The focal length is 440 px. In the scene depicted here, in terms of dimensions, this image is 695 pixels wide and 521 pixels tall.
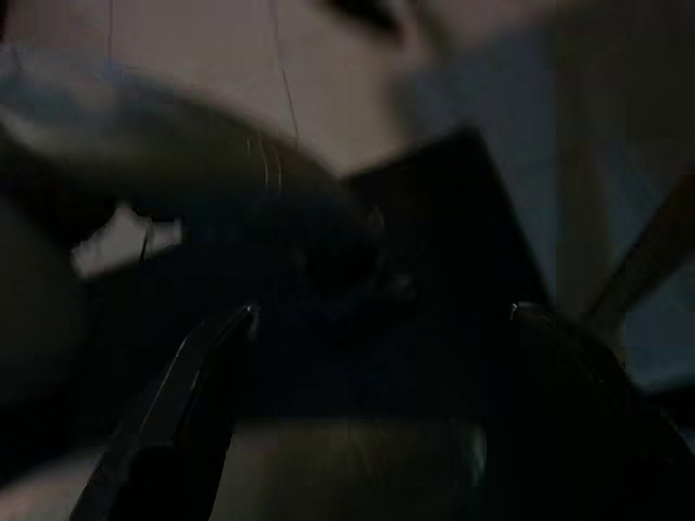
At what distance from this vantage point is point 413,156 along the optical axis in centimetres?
89.1

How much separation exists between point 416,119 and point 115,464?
979 millimetres

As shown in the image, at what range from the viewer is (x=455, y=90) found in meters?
0.967

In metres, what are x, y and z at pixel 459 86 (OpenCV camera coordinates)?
(0.253, -0.376, 0.969)

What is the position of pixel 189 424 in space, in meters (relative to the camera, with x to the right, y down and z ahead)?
(-0.025, 0.027, 0.071)

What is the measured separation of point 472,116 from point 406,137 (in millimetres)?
146

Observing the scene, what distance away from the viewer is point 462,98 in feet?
3.136

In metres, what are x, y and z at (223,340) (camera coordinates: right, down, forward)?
(-0.024, 0.017, 0.087)

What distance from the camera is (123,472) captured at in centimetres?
6.3

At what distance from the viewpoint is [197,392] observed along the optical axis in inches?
2.93

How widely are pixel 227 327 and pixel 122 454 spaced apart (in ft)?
0.106

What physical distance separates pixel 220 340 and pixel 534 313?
7.2 centimetres

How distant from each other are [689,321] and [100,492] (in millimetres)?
787

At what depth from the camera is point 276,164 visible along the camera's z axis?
314 mm

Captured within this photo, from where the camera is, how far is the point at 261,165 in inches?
11.84

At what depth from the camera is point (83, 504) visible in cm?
6.3

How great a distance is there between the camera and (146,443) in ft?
0.216
